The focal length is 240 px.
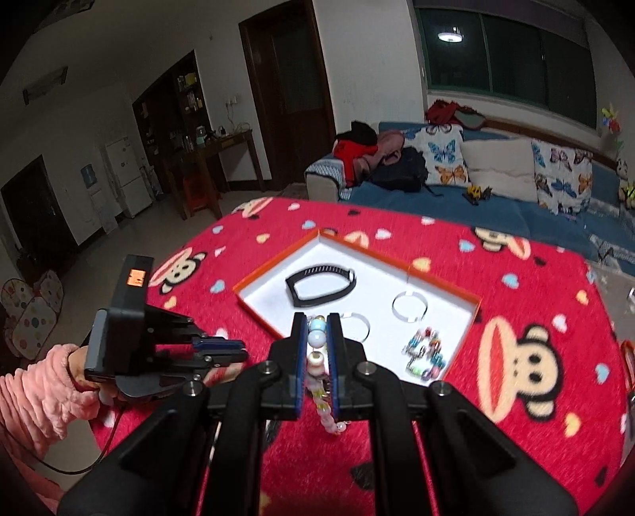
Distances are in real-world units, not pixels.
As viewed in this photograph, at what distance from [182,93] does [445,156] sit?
3.405 meters

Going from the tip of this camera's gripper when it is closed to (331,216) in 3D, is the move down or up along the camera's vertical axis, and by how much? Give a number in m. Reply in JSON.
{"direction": "up", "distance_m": 0.134}

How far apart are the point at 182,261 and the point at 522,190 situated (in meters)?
1.858

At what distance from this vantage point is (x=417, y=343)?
26.6 cm

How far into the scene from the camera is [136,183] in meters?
3.286

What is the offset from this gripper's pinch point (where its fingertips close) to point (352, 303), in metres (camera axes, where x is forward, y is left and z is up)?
(0.207, -0.045, -0.026)

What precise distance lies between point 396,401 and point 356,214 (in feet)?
1.657

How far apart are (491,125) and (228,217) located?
2.032 metres

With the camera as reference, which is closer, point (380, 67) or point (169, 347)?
point (169, 347)

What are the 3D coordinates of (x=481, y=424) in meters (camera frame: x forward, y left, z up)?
(0.049, -0.049, -0.050)

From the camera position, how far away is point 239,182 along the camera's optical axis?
296.8cm

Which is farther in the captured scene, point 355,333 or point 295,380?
point 355,333

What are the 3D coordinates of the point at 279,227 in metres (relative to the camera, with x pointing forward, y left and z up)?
(0.547, 0.089, 0.072)

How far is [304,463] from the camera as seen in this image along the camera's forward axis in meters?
0.175

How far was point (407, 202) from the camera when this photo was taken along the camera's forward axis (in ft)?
4.124

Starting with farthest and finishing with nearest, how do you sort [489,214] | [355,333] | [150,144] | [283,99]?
[150,144], [283,99], [489,214], [355,333]

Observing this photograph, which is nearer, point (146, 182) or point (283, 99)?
point (283, 99)

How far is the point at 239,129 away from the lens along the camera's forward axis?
7.880 feet

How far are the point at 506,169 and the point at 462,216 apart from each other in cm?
67.3

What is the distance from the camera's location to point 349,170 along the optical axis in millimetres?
1419

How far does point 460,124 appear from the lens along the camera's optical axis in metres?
1.386

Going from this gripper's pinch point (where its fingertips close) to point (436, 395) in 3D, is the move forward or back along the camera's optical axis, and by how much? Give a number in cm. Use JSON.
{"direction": "back", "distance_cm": 6.3}

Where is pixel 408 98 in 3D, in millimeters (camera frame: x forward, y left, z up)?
(1531, -710, 1279)

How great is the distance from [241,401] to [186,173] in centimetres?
302.7

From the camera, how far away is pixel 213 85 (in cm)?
217.3

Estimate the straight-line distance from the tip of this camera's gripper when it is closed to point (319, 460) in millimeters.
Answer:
166

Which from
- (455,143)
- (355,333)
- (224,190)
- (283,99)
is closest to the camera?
(355,333)
